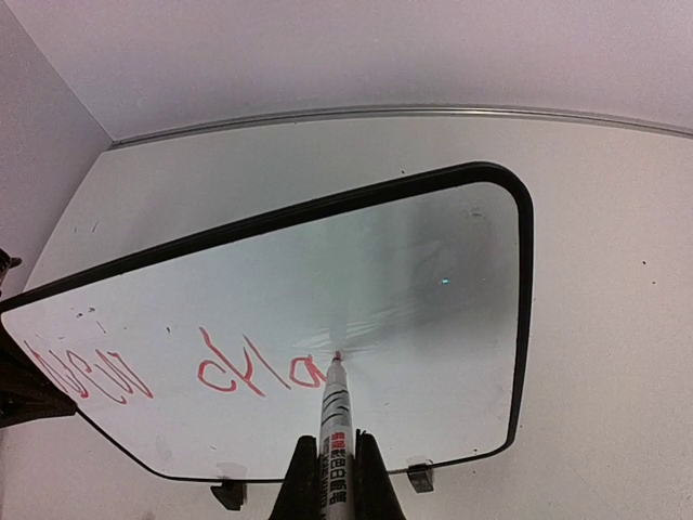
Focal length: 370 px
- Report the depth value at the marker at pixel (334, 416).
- 98 millimeters or so.
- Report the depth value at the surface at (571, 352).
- 262 millimeters or so.
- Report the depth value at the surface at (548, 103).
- 414 millimeters or so.
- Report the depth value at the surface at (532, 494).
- 217 millimeters or so.
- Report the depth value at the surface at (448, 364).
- 168 millimeters or so.
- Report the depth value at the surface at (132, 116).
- 629 millimeters or so.
